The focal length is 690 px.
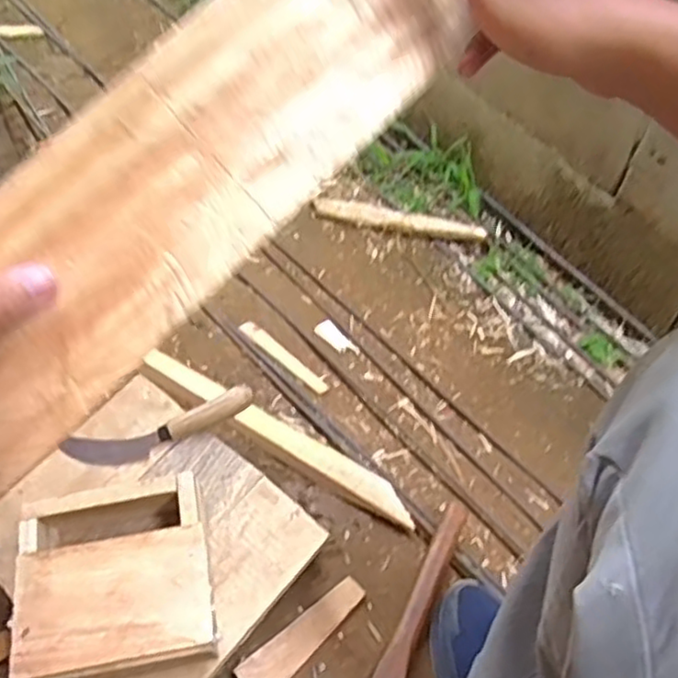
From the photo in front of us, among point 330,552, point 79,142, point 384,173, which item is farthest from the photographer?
point 384,173

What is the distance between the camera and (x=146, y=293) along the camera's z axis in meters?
0.320

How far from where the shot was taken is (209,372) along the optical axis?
0.876 metres

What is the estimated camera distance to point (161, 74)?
31.2 cm

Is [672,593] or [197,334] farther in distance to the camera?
[197,334]

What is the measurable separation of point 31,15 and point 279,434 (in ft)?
4.131

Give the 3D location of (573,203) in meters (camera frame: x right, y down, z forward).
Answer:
(0.342, -0.197, 1.002)

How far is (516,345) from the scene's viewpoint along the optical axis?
1.006 m

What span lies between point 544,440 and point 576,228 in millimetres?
330

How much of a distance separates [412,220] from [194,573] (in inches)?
28.81

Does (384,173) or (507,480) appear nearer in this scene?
(507,480)

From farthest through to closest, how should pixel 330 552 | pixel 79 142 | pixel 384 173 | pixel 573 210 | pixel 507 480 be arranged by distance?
1. pixel 384 173
2. pixel 573 210
3. pixel 507 480
4. pixel 330 552
5. pixel 79 142

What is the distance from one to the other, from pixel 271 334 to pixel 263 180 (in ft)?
2.105

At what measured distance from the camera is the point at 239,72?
323 millimetres

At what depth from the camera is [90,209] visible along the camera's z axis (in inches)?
12.21

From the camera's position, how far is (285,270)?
3.544 ft

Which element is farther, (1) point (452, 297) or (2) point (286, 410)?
(1) point (452, 297)

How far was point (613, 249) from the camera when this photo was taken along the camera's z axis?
38.48 inches

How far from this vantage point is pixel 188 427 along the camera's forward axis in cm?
69.9

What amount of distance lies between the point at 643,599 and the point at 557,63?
25.6 centimetres

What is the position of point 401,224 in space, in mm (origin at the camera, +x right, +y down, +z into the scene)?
(104, -190, 1143)

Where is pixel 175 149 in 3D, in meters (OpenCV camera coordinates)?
(-0.075, -0.088, 0.318)

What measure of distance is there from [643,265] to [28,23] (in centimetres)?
134.7
